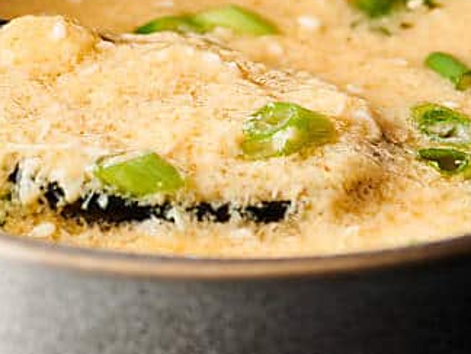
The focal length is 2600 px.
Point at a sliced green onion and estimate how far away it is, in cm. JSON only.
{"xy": [212, 22], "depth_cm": 33.8}
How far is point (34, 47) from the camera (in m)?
0.311
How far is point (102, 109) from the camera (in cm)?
30.2
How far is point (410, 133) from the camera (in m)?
0.315
